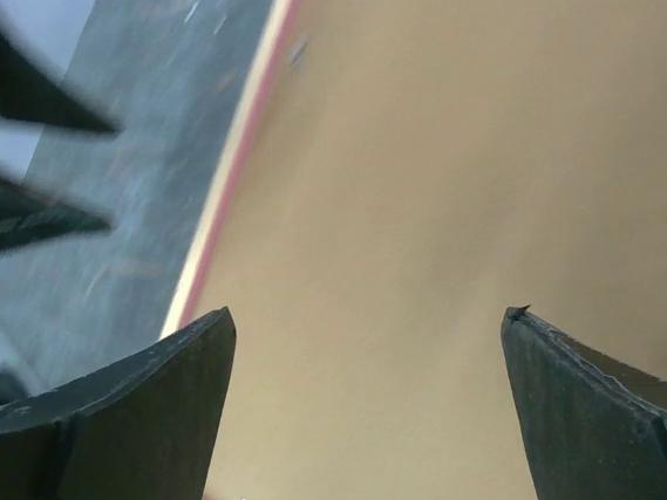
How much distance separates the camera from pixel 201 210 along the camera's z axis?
0.416 metres

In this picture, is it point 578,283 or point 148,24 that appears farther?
point 148,24

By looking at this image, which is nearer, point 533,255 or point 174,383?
point 174,383

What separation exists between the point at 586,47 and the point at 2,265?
2.044 ft

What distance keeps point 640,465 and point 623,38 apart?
0.822 ft

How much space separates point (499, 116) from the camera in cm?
28.1

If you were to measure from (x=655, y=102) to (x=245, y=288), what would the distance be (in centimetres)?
27.4

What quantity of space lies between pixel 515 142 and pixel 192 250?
25.3 cm

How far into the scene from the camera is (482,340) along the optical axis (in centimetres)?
26.3

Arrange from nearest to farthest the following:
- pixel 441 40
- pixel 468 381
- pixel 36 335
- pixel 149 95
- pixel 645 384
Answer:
pixel 645 384
pixel 468 381
pixel 441 40
pixel 149 95
pixel 36 335

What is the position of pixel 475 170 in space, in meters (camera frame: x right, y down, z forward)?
(0.081, -0.045, 0.284)

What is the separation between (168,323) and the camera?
40.2 centimetres

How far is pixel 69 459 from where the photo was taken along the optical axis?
0.234ft

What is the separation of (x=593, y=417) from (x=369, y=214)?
0.792 feet

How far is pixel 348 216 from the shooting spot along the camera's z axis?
0.330m

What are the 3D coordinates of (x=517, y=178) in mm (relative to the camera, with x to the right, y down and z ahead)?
(100, -39, 269)

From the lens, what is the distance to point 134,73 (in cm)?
51.2

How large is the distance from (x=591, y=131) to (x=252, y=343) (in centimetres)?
24.9

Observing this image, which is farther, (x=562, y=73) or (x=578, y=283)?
(x=562, y=73)

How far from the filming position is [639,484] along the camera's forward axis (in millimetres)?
70

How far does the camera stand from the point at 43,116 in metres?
0.356

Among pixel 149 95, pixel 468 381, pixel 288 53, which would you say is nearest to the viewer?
pixel 468 381

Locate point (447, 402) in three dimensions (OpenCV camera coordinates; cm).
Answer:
(6.2, 8.3, 26.9)
